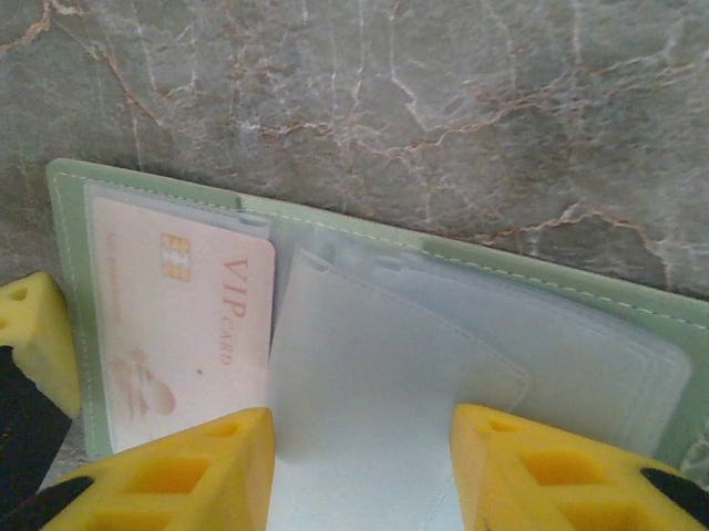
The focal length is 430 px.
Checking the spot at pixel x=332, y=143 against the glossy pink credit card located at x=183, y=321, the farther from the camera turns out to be the glossy pink credit card located at x=183, y=321.
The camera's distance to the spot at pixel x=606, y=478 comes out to 6.2 cm.
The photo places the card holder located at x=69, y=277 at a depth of 12.4 cm.
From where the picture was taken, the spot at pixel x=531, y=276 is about 8.3 cm away.
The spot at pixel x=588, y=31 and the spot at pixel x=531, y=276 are 4.2 cm apart.
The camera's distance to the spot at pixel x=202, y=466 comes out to 7.0 cm.
